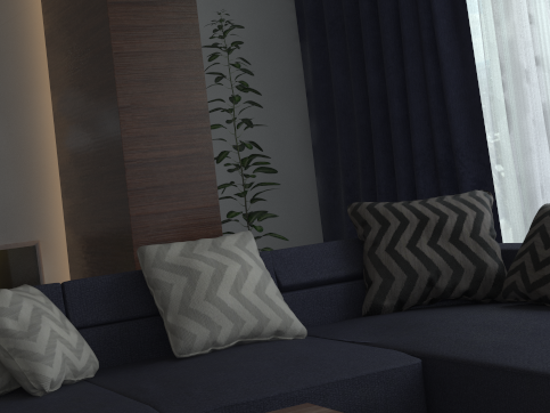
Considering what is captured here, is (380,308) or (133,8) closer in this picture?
(380,308)

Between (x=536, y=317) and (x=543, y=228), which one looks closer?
(x=536, y=317)

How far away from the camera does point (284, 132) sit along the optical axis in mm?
6194

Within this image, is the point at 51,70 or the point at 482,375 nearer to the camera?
the point at 482,375

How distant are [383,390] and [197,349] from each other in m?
0.70

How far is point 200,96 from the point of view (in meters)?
4.79

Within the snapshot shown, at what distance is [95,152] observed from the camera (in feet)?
16.2

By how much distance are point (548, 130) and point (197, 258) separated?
1.87 m

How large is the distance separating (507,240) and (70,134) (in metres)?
2.30

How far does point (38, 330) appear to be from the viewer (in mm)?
3073

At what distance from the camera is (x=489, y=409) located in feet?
9.36

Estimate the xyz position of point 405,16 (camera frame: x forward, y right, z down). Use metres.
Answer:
(5.24, 0.69, -1.00)

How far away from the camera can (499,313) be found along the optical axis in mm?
3439

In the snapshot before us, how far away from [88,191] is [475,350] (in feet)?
8.75

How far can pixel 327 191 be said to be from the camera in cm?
618

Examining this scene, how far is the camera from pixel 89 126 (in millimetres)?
4977

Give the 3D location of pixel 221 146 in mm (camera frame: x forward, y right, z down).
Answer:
(5989, -320, -359)

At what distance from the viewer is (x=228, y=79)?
602 cm

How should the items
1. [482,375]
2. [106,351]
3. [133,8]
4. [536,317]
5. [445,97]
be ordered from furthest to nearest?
[445,97]
[133,8]
[106,351]
[536,317]
[482,375]

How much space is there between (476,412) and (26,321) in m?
1.36

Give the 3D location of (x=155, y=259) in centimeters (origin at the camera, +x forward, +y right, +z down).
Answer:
(353, -42, 18)

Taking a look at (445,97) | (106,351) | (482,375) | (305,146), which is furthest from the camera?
(305,146)

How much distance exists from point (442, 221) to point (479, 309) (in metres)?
0.45
